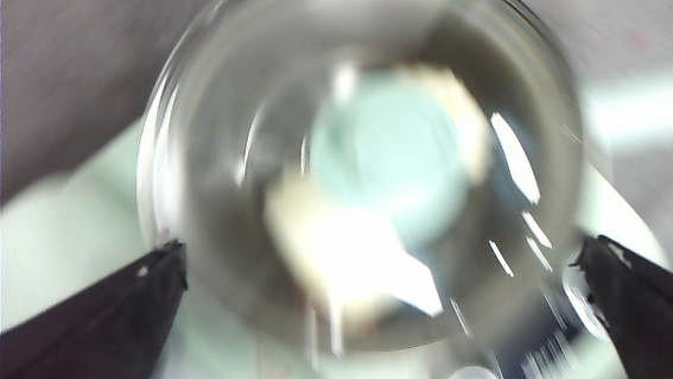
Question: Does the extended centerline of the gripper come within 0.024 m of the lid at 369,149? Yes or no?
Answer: Yes

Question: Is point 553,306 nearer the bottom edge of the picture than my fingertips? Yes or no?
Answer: Yes.

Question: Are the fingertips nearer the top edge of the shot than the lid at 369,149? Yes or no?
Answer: No.

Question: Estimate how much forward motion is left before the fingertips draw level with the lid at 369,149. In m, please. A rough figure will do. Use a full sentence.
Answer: The axial distance from the jaws to the lid at 369,149 is 0.04 m.

